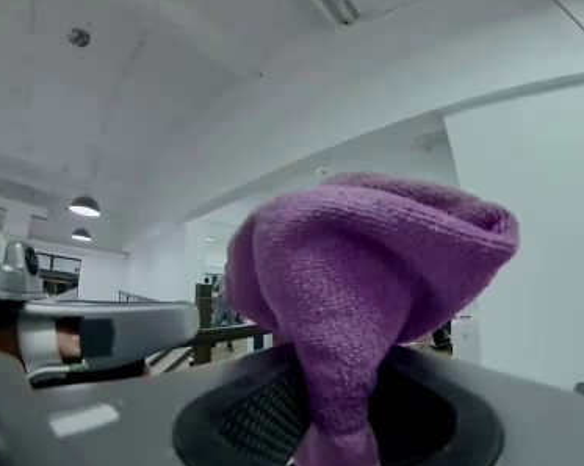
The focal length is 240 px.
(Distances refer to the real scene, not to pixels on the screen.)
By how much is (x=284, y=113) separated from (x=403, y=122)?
1.071 meters

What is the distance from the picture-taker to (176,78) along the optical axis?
260.4cm

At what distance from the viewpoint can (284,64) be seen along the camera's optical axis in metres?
2.055

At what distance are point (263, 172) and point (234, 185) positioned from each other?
426mm

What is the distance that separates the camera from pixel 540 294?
2.047ft

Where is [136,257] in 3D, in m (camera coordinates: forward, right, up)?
(5.723, -4.002, -0.617)

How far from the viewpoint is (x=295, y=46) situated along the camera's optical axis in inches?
79.21

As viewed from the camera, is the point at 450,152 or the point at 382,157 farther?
the point at 382,157

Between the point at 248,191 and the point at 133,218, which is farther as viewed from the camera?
the point at 133,218

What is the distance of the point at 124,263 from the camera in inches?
254.74

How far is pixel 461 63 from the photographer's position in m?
0.927

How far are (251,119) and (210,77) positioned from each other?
1.082 metres

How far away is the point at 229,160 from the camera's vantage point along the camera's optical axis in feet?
7.694

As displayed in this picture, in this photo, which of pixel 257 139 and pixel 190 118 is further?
pixel 190 118

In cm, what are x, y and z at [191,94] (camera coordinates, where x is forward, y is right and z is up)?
(286.6, -140.4, 182.5)

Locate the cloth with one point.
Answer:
(364,290)

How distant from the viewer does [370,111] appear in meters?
1.292

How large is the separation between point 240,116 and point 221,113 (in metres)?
0.542
